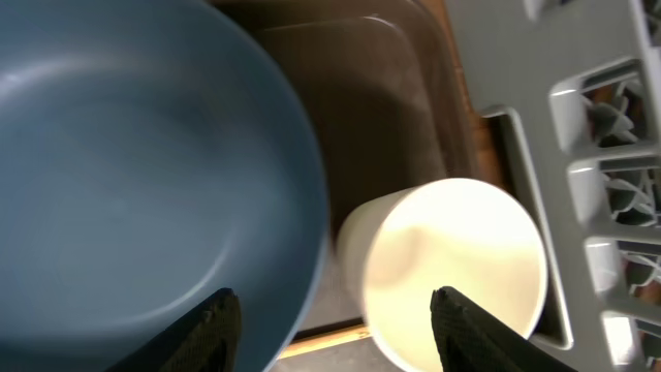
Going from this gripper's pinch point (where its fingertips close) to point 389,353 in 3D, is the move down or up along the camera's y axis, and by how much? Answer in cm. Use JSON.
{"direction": "down", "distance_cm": 2.5}

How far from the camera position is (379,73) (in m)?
0.212

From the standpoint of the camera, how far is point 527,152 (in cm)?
19.3

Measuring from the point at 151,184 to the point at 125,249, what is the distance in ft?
0.119

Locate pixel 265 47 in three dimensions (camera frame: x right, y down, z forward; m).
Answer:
(-0.040, -0.083, 0.198)

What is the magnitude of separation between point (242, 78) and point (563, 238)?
19.2cm

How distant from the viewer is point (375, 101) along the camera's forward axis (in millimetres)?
211

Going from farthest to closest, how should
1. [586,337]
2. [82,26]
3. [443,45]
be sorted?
[443,45] → [586,337] → [82,26]

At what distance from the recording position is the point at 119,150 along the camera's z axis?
0.573 ft

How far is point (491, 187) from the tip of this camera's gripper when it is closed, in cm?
7.7

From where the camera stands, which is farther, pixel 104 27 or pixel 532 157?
pixel 532 157

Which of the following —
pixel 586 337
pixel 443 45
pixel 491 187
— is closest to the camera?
pixel 491 187

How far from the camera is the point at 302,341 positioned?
190 mm

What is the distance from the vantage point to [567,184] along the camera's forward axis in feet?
0.579

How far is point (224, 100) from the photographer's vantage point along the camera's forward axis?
174 millimetres

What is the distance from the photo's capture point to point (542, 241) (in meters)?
0.198

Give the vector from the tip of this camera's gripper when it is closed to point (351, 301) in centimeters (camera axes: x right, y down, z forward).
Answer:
(1.2, 3.6, 10.8)

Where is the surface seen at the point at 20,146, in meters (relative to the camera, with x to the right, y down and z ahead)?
(-0.155, -0.020, 0.164)

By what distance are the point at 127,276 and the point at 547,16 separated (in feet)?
0.816

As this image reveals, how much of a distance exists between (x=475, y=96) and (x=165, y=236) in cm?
20.6

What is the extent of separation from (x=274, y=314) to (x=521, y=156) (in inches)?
6.83

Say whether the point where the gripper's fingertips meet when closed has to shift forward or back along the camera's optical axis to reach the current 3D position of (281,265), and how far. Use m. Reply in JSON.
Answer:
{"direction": "forward", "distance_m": 0.068}

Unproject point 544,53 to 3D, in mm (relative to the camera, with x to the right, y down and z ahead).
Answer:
(107, -68, 168)

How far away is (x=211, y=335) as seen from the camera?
0.076 metres

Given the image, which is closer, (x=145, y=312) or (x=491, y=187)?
(x=491, y=187)

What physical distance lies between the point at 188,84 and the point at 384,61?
0.118 metres

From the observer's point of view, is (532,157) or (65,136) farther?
(532,157)
